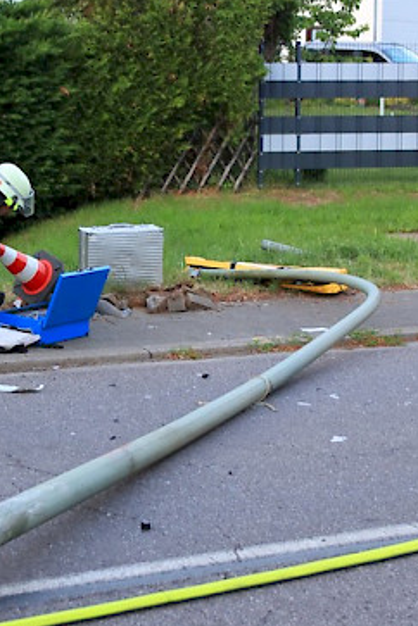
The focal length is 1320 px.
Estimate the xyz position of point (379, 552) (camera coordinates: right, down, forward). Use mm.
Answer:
(629, 889, 4913)

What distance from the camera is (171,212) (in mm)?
13542

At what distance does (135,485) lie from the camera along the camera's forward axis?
5.72 metres

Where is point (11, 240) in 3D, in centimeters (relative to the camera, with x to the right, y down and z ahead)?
(-192, -71, 1282)

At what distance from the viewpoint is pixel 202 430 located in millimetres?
6249

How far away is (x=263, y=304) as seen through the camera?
10.1 metres

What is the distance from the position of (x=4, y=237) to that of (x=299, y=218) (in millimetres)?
2987

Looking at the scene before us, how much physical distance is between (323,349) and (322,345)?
0.02 m

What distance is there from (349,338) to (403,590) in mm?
4370

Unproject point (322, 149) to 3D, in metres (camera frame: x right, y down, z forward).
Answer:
(1.32, -1.92, 15.58)

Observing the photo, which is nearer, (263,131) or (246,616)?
(246,616)

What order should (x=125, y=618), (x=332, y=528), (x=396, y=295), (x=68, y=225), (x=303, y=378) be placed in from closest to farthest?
(x=125, y=618) → (x=332, y=528) → (x=303, y=378) → (x=396, y=295) → (x=68, y=225)

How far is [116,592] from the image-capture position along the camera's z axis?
4520 mm

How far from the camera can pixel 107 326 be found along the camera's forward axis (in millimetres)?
9244

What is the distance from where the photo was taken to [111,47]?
14011 millimetres

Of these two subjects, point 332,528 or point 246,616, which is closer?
point 246,616

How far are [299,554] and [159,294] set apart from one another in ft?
17.0

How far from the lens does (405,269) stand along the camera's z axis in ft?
36.7

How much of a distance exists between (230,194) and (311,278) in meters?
5.06

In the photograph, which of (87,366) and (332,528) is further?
(87,366)

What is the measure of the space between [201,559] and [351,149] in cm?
1136

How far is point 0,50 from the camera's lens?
42.5 feet

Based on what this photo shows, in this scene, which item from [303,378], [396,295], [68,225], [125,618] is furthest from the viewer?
[68,225]
